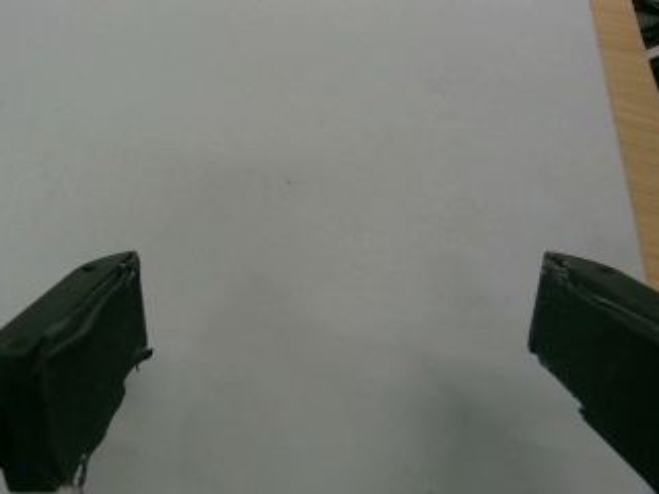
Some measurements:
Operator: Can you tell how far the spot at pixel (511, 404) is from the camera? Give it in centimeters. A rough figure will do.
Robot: 12
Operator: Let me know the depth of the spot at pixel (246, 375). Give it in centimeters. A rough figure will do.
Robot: 11
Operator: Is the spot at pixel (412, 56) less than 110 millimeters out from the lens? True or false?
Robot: False
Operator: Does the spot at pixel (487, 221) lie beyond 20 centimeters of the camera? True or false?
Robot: False
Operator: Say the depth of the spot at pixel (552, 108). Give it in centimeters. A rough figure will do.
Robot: 18
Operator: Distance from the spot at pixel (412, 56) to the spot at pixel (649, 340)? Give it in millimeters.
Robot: 154
